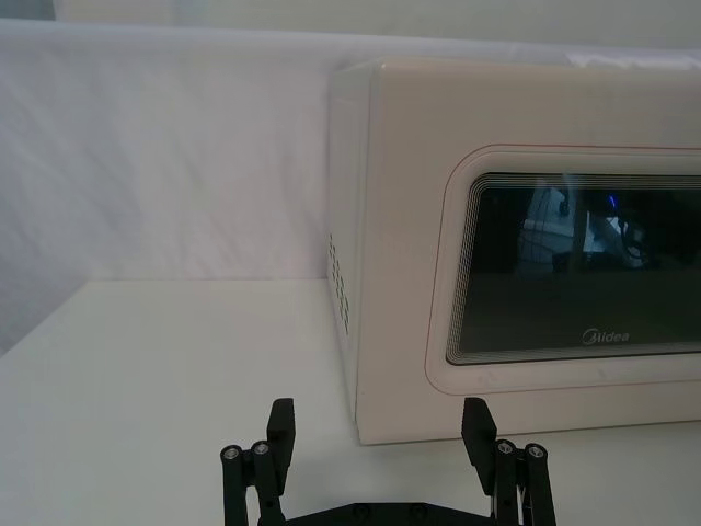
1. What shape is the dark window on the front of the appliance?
A rectangle with rounded corners
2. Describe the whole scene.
A pale Midea microwave sits on a white surface, with its right side cut off by the edge of the picture. White fabric hangs behind it, and two black gripper fingers reach in from the bottom.
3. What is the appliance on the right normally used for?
It is a microwave, used for heating or cooking food.
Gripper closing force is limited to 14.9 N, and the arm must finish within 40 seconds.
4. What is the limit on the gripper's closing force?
14.9 N
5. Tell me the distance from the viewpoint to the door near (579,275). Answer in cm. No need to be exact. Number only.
27
